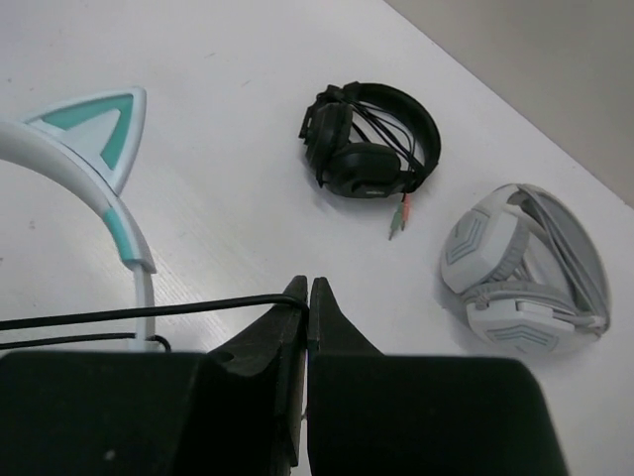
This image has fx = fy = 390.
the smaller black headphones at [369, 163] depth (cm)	42
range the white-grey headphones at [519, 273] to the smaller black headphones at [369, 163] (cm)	19
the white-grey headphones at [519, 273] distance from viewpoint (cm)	39
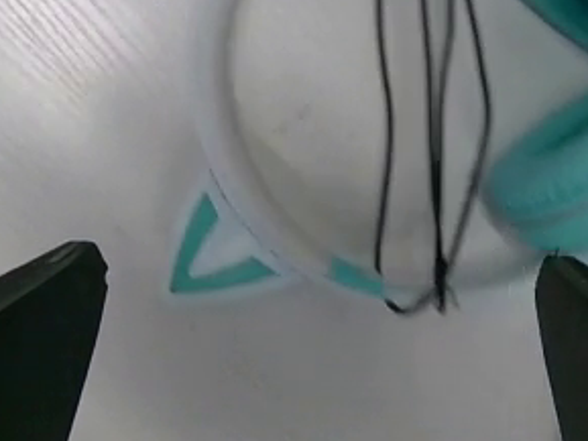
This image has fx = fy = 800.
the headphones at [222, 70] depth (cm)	30
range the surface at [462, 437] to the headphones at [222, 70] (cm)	18
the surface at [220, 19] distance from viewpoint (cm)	29
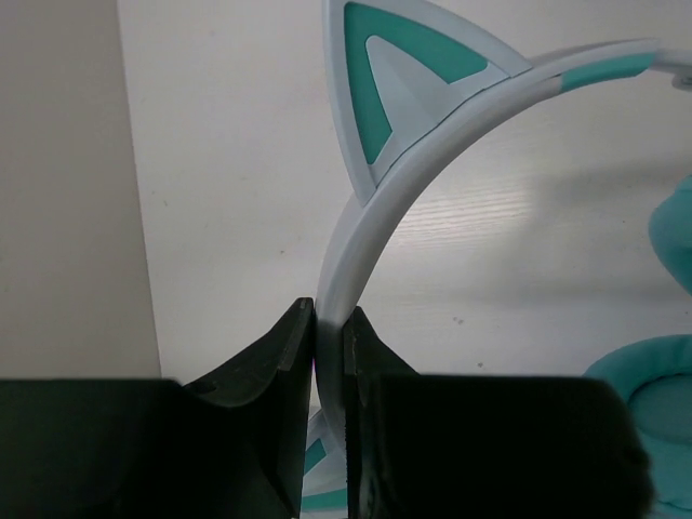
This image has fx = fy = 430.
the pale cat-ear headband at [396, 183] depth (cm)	11
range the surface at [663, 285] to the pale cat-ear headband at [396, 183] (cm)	28
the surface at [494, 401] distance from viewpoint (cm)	3
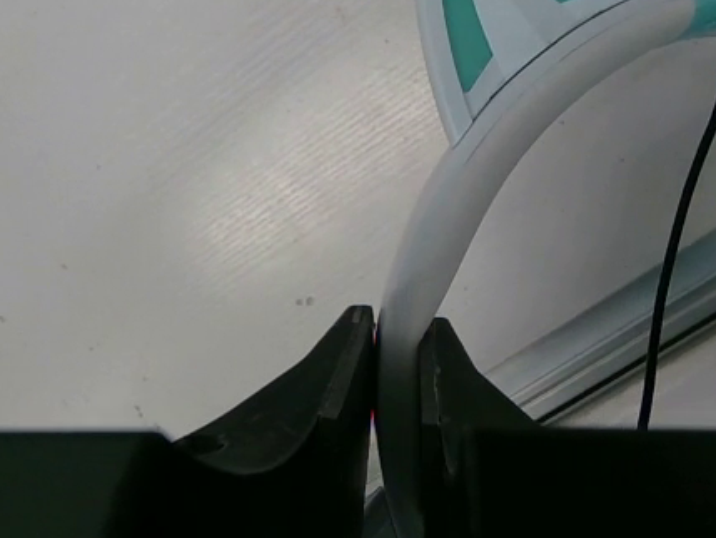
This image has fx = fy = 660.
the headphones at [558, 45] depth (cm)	12
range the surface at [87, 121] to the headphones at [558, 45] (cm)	28
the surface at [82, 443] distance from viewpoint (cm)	4
